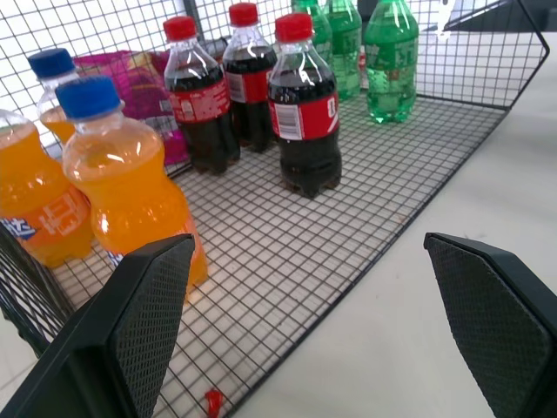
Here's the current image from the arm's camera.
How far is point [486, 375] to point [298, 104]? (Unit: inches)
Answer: 9.6 in
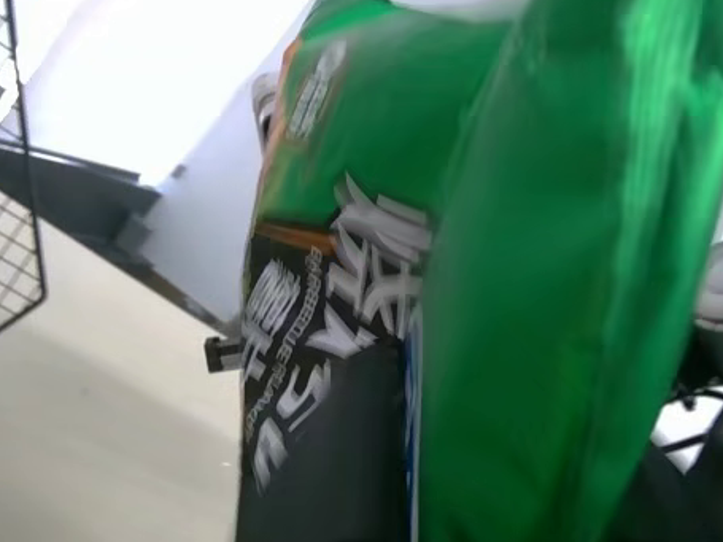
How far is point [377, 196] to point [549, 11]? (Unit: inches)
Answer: 1.8 in
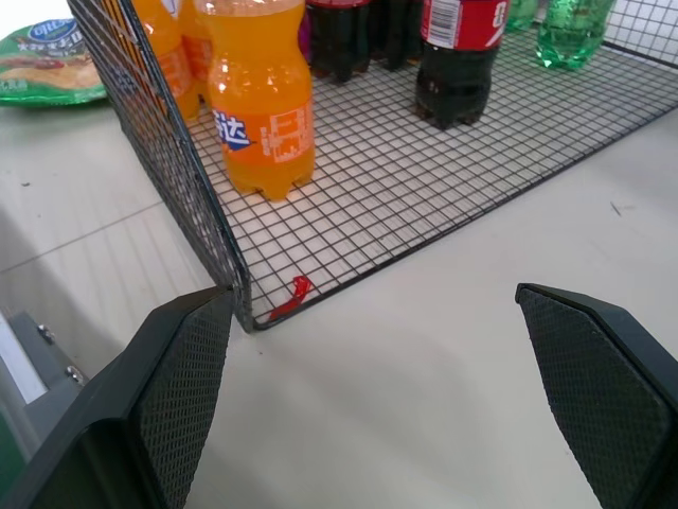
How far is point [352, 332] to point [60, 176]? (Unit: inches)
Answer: 9.9 in
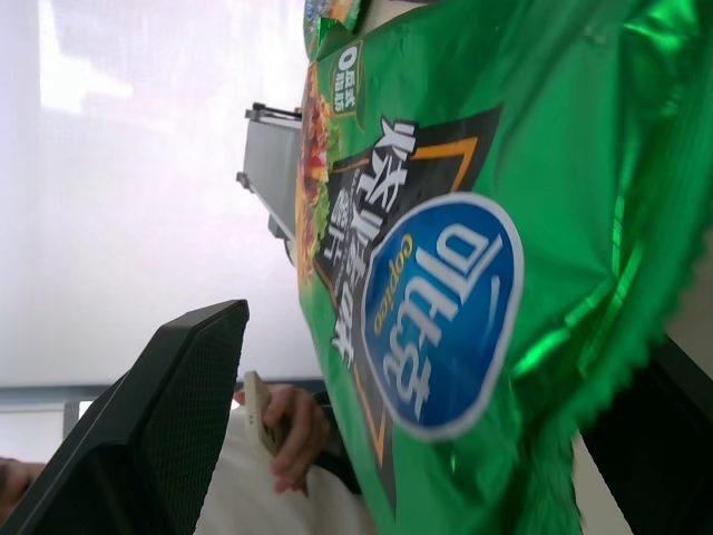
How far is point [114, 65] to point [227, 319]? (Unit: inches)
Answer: 35.2 in
